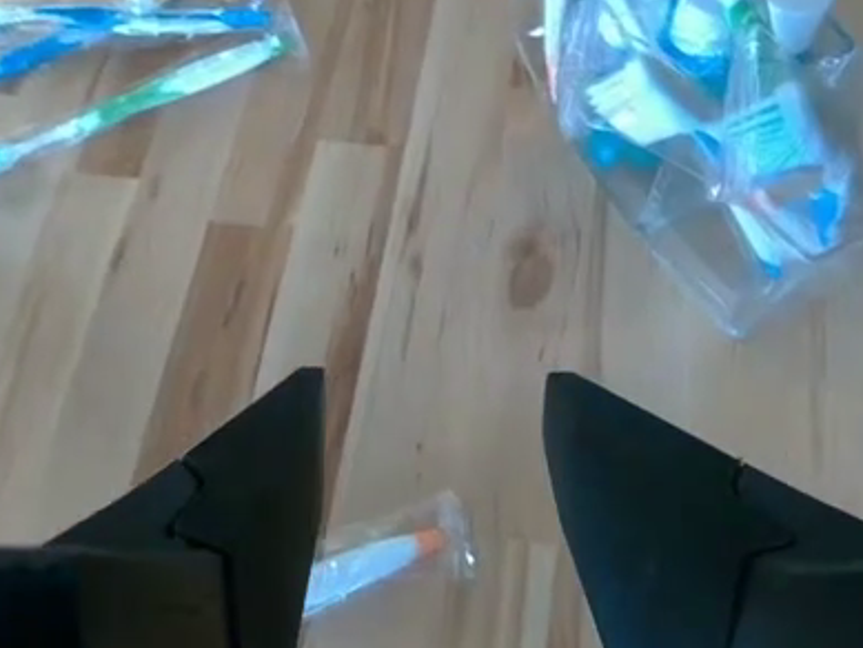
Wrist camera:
Query: How far do I need to slide sideways to line up with the toothbrush at (200,74)?
1. right by 4 inches
2. left by 4 inches
Result: 2
Query: how far is the toothbrush at (200,74) in front of gripper along the direction its pointing
1. 6 inches
2. 3 inches
3. 11 inches
Result: 3
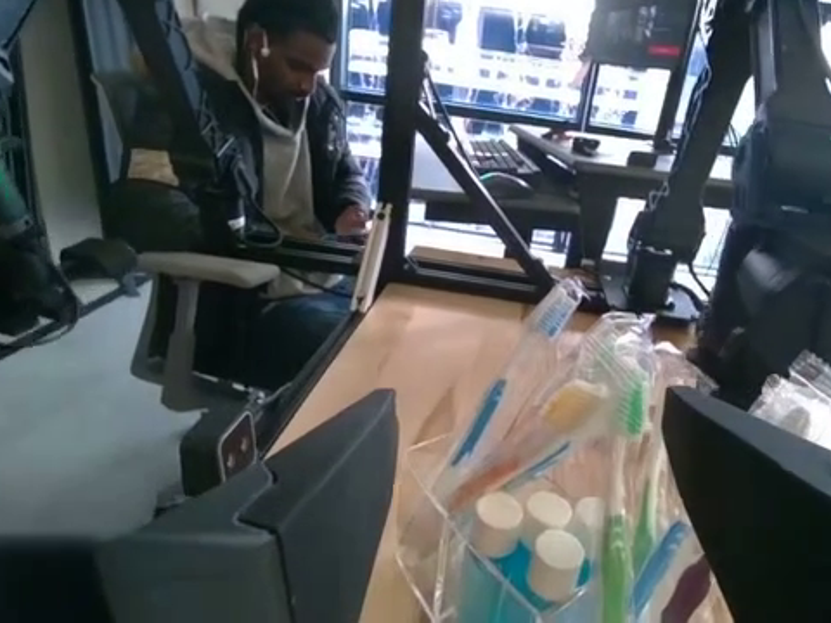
Query: how far is the toothbrush at (617,573) in front of gripper along the direction its pointing
1. 3 inches
2. 2 inches
Result: 1
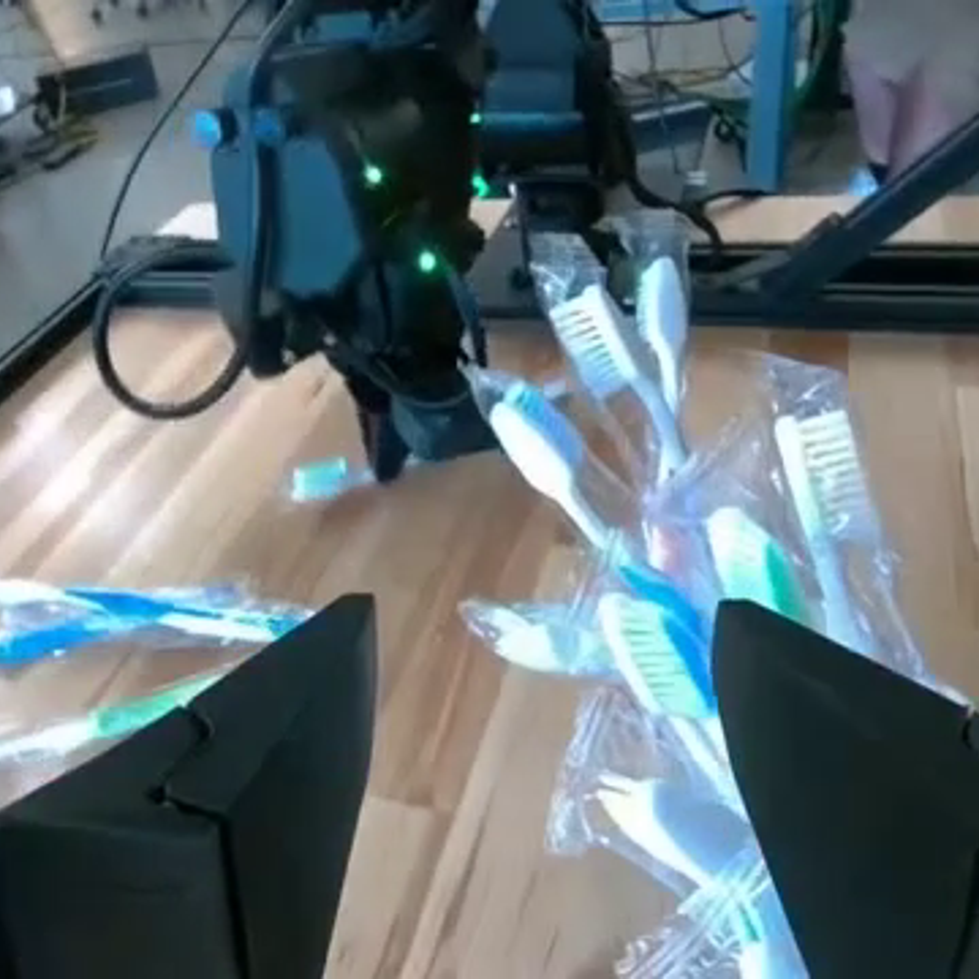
Query: how far is the toothbrush at (605,338) in front of gripper along the direction its pointing
1. 13 inches
2. 3 inches
3. 6 inches
Result: 3
